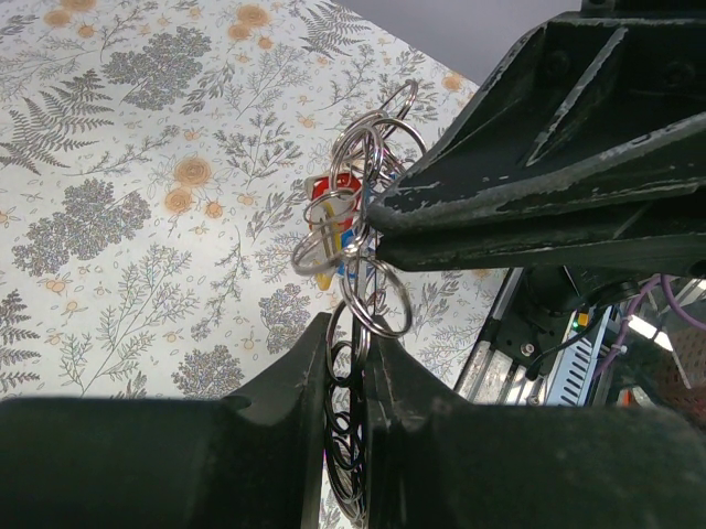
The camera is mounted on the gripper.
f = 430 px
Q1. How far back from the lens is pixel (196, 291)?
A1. 428 mm

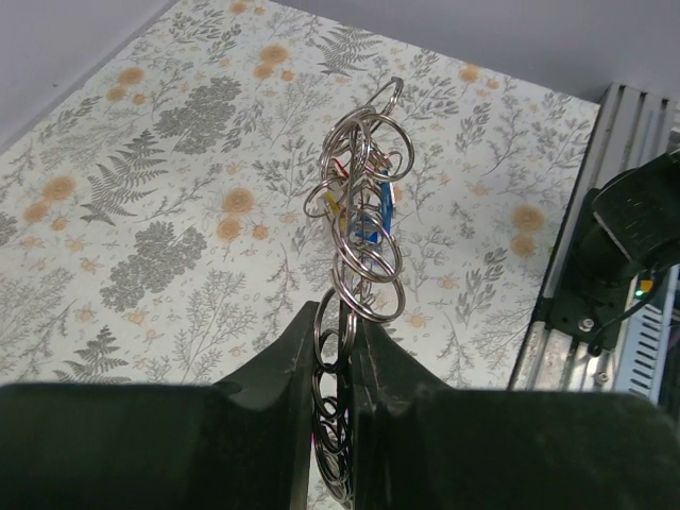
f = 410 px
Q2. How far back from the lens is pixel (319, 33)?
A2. 668 mm

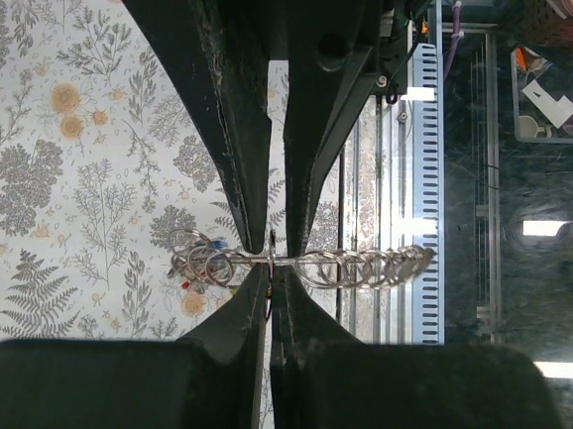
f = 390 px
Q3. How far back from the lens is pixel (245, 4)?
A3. 112 mm

